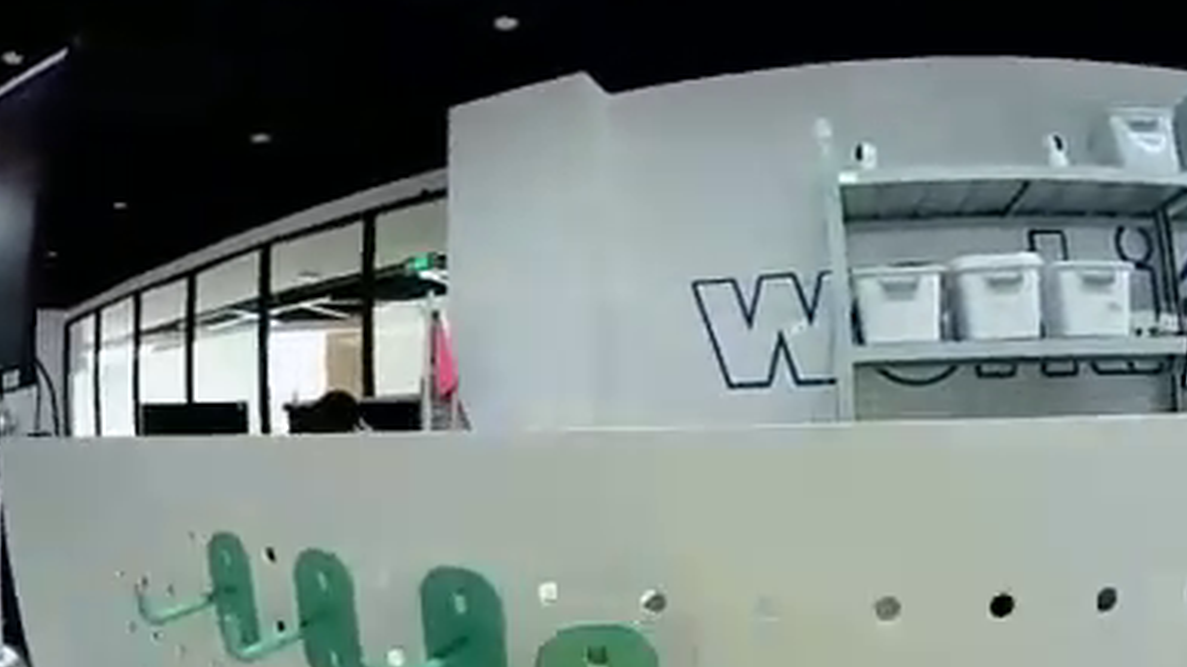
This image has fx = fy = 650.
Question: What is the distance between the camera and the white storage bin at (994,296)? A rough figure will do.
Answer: 169 centimeters

